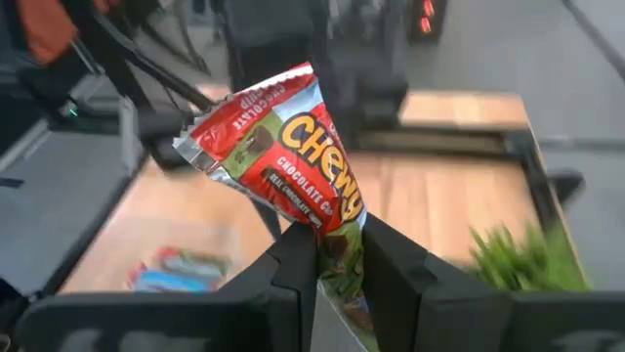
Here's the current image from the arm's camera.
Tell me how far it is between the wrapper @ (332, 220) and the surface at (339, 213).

0.3 centimetres

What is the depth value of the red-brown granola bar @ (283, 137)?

8.1 centimetres

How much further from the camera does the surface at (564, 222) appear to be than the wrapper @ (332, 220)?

38.0 centimetres

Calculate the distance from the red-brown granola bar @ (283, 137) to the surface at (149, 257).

51.9 centimetres

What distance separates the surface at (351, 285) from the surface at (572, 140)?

199.0 centimetres

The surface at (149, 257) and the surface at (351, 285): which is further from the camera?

The surface at (149, 257)

